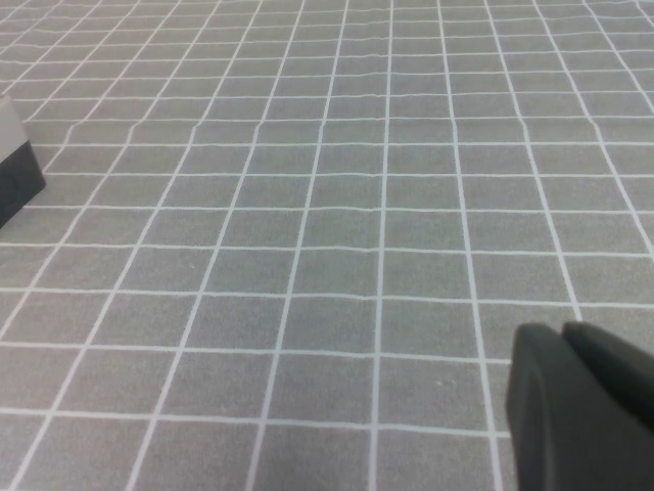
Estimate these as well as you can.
**Depth of the spot at (54, 360) from the viewer?
A) 1.525 metres
B) 0.510 metres
C) 0.882 metres
D) 0.295 metres**
D) 0.295 metres

**Which one is more distant from the lens: the spot at (499, 218) or the spot at (370, 96)?
A) the spot at (370, 96)
B) the spot at (499, 218)**
A) the spot at (370, 96)

**Which of these is closer to the viewer: the spot at (594, 57) or the spot at (560, 305)?
A) the spot at (560, 305)
B) the spot at (594, 57)**
A) the spot at (560, 305)

**how far apart the spot at (560, 305) and the spot at (44, 253)
A) 0.282 metres
B) 0.470 metres**
A) 0.282 metres

**camera to the spot at (44, 253) distance pls
A) 1.721 metres
B) 0.788 metres
C) 0.361 metres**
C) 0.361 metres

**More than 0.59 metres between the camera and the spot at (317, 273)?
A) No
B) Yes**
A) No

**Give an estimate of the distance between the spot at (594, 57) and the spot at (317, 273).
A) 0.322 metres
B) 0.596 metres
C) 0.174 metres**
A) 0.322 metres

